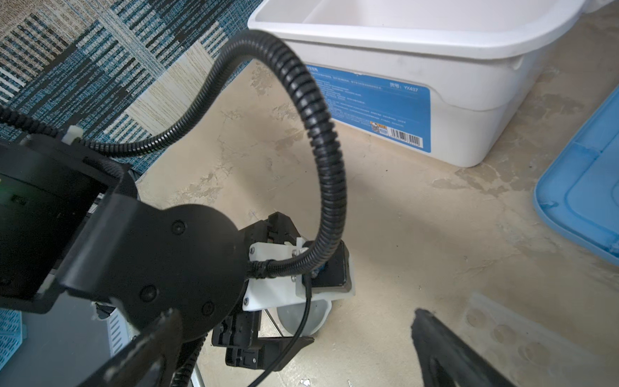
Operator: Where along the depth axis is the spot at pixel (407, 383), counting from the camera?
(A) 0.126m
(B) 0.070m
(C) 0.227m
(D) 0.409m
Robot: C
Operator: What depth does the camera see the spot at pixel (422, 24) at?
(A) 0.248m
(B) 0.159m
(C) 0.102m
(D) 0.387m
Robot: D
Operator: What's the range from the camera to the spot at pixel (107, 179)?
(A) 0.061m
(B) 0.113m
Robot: B
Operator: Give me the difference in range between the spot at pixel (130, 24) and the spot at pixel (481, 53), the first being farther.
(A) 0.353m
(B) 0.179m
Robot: A
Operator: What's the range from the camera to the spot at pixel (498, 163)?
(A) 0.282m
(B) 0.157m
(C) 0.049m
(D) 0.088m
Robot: A
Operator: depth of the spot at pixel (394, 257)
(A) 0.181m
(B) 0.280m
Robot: B
